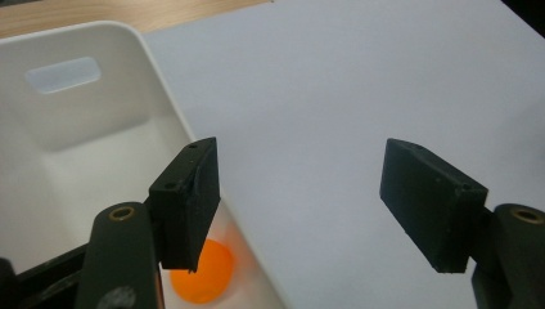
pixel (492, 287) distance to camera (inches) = 2.5
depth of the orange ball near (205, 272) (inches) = 7.7
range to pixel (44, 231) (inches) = 7.5
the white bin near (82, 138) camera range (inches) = 8.8
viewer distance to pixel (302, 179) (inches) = 10.1
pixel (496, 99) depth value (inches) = 14.2
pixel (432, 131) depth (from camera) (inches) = 12.4
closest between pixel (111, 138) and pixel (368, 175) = pixel (111, 138)
